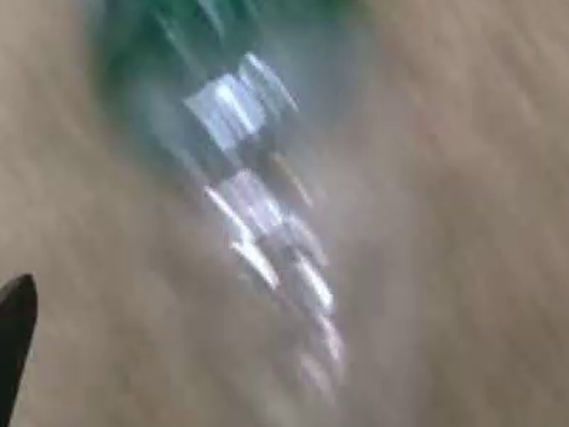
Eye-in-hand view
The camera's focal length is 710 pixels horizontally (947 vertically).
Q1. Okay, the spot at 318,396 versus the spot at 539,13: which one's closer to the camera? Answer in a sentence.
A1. It looks like the spot at 318,396 is nearer.

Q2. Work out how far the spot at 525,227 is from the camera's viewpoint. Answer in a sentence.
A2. That's 171mm.

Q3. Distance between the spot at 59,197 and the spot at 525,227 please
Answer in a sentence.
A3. They're about 111mm apart.

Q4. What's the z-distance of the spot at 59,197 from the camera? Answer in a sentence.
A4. The spot at 59,197 sits about 161mm away.

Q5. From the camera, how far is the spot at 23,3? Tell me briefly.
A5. 170mm, roughly.

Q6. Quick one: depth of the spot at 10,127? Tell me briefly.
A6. Maybe 163mm.

